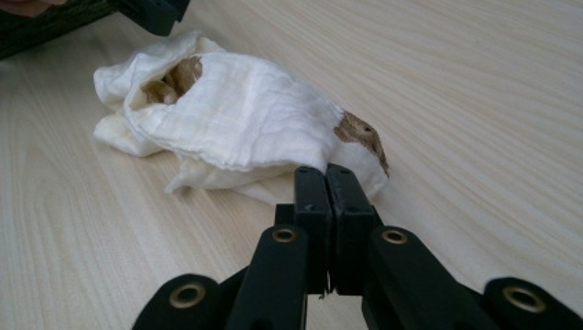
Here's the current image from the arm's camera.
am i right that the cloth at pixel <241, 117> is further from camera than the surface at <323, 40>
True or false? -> false
